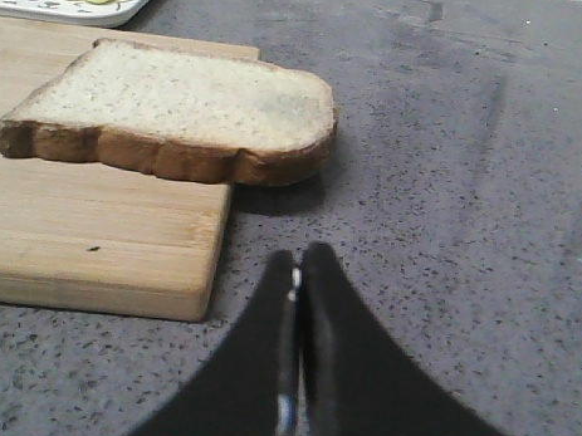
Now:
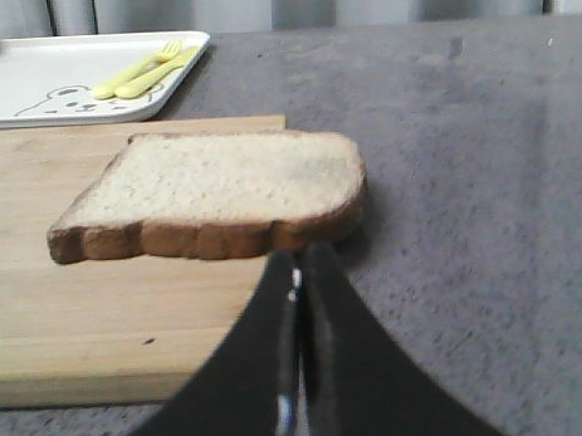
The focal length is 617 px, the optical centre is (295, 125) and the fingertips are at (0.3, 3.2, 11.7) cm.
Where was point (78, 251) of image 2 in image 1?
[28, 147]
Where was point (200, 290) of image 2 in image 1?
[153, 207]
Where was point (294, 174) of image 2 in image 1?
[266, 106]
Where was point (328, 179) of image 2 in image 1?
[300, 117]
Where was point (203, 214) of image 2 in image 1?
[167, 130]
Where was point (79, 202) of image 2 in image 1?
[36, 97]
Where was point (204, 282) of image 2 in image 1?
[158, 199]
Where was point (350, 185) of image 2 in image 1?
[320, 126]
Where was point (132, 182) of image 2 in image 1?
[94, 86]
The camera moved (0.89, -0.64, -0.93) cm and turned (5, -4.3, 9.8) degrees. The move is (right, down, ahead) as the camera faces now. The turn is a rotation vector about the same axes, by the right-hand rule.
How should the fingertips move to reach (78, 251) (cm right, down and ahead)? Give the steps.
In image 1: (28, 147)
Lens distortion: small
Without the rotation = (28, 147) rotated by (-5, 4.3, -9.8) degrees = (91, 240)
Shift in x = 91 - 78 = 13 px
Pixels from centre = 91 - 295 = -204 px
Depth = (focal length · move right - pixels from centre · move ahead) / shift = (617 · 0.89 - (-204) · (-0.93)) / 13 = (549.13 - 189.72) / 13 = 359.41 / 13 = 27.6 cm
Right of the camera = (x - centre x) · depth / focal length = (78 - 295) · 27.6 / 617 = -9.7 cm
Down from the camera = (y - centre y) · depth / focal length = (251 - 125) · 27.6 / 617 = 5.6 cm
Offset = (right, down, depth) - fingertips = (-9.7, 5.6, 27.6) - (0.3, 3.2, 11.7) = (-10.0, 2.4, 15.9) cm
Between the fingers? no
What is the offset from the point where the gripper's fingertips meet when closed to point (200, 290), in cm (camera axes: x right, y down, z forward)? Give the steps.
In image 1: (153, 207)
Lens distortion: small
Without the rotation = (153, 207) rotated by (-5, 4.3, -9.8) degrees = (219, 280)
Shift in x = 219 - 200 = 19 px
Pixels from centre = 219 - 295 = -76 px
Depth = (focal length · move right - pixels from centre · move ahead) / shift = (617 · 0.89 - (-76) · (-0.93)) / 19 = (549.13 - 70.68) / 19 = 478.45 / 19 = 25.2 cm
Right of the camera = (x - centre x) · depth / focal length = (200 - 295) · 25.2 / 617 = -3.9 cm
Down from the camera = (y - centre y) · depth / focal length = (290 - 125) · 25.2 / 617 = 6.7 cm
Offset = (right, down, depth) - fingertips = (-3.9, 6.7, 25.2) - (0.3, 3.2, 11.7) = (-4.2, 3.5, 13.5) cm
Between the fingers? no
